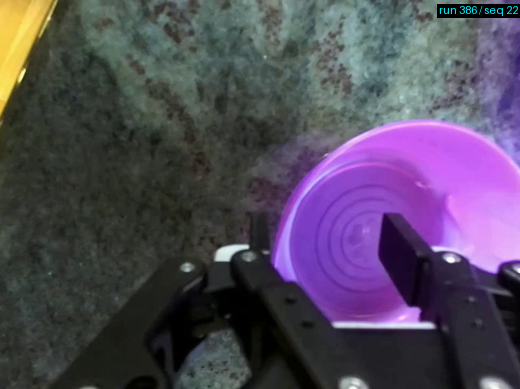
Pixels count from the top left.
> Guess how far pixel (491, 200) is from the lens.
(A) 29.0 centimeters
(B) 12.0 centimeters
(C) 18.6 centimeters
(C)
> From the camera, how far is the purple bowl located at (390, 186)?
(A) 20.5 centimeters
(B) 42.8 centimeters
(A)
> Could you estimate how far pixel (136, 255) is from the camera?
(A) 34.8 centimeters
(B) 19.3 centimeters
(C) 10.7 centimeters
(B)
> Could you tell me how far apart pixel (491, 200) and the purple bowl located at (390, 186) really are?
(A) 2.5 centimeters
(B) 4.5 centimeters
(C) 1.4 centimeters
(B)
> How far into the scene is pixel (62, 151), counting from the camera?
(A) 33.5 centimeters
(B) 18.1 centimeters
(B)
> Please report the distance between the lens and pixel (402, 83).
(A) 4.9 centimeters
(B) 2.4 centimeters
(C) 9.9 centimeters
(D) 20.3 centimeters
(D)
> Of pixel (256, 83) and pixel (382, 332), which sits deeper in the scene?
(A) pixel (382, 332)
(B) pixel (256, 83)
(B)
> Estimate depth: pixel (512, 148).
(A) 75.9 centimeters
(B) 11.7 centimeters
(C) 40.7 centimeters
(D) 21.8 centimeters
(D)
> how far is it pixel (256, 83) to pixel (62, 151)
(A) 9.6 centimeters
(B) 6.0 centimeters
(A)
